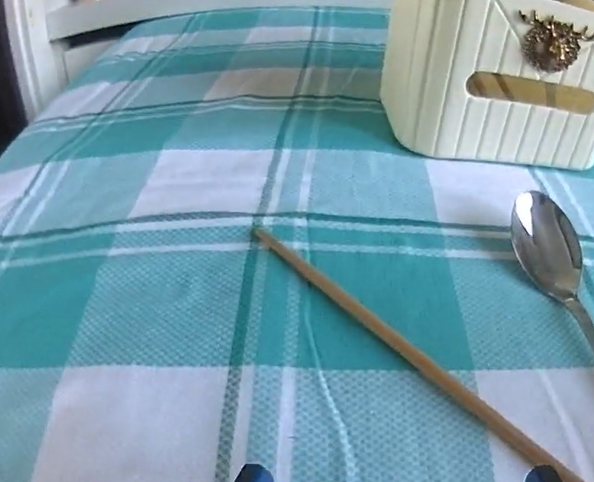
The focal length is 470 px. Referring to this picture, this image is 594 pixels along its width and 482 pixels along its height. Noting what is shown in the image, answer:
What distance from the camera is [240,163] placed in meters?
0.30

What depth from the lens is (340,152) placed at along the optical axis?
30.4 cm

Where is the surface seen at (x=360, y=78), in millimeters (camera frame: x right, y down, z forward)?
(52, -151, 416)

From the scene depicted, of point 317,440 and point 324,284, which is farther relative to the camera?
point 324,284

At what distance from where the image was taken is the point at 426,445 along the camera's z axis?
14.9cm

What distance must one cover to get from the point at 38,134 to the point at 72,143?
0.06m

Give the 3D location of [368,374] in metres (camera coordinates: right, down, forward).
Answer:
(0.027, 0.051, 0.175)

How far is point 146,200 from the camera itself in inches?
10.66

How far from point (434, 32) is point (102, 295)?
0.744ft

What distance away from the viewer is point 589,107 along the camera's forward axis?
26.8 cm

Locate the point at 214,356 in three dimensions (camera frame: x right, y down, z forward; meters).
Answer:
(-0.034, 0.045, 0.184)

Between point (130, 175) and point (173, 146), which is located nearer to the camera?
point (130, 175)

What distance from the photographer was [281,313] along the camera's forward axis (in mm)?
200

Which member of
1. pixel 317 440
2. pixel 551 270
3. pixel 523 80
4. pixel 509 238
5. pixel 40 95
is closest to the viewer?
pixel 317 440

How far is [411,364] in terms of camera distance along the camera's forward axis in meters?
0.18

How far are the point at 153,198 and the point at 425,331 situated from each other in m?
0.17

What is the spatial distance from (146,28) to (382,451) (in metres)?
0.66

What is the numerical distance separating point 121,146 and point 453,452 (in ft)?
0.98

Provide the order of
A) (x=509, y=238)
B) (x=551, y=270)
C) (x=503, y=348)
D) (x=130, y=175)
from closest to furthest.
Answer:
(x=503, y=348) < (x=551, y=270) < (x=509, y=238) < (x=130, y=175)

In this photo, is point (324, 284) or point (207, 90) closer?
point (324, 284)

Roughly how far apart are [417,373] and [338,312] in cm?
4.4

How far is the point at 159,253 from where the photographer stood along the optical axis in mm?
234

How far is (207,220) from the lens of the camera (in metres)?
0.25
